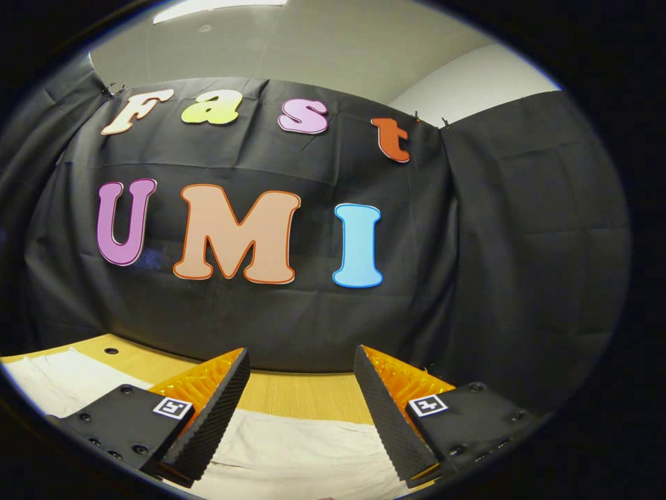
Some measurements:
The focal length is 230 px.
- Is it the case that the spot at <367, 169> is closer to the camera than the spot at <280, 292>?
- no
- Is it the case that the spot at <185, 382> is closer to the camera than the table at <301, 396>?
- yes
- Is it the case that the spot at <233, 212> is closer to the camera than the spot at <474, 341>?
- yes
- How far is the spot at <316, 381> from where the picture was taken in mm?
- about 580 mm
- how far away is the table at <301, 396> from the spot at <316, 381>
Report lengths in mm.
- about 107 mm
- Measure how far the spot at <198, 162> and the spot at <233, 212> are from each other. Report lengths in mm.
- about 230 mm
